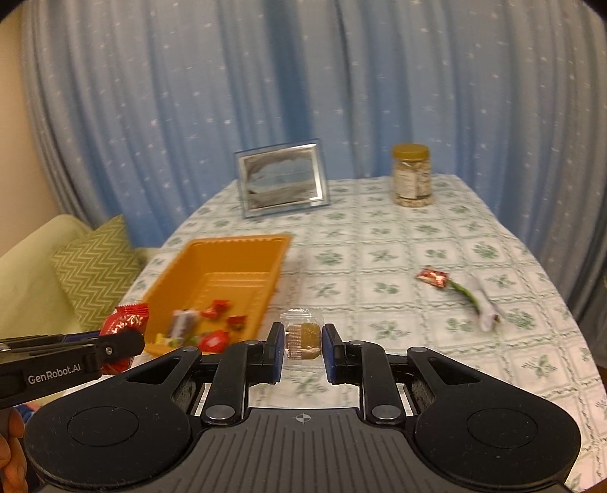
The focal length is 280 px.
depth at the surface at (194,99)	82.2 cm
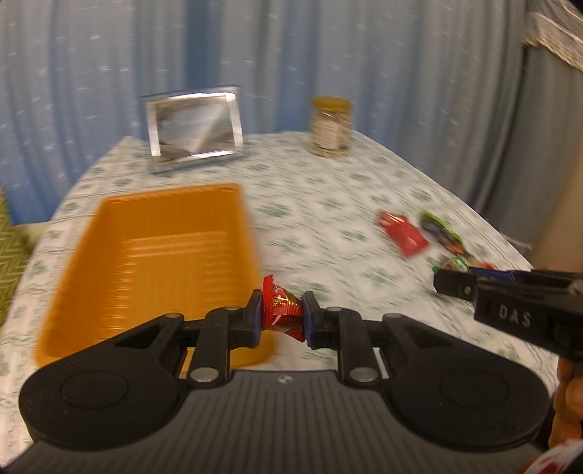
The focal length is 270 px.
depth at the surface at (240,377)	6.0 cm
